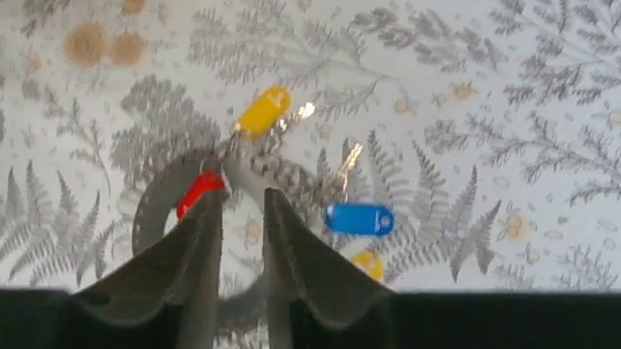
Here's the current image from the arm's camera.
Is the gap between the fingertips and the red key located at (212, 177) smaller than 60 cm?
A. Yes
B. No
A
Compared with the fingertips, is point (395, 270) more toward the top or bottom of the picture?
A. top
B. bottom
B
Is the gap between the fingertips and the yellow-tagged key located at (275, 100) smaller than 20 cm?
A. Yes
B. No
B
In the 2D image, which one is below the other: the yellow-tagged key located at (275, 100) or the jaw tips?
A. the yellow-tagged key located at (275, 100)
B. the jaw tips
B
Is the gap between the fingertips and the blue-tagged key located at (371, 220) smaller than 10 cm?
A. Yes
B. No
B
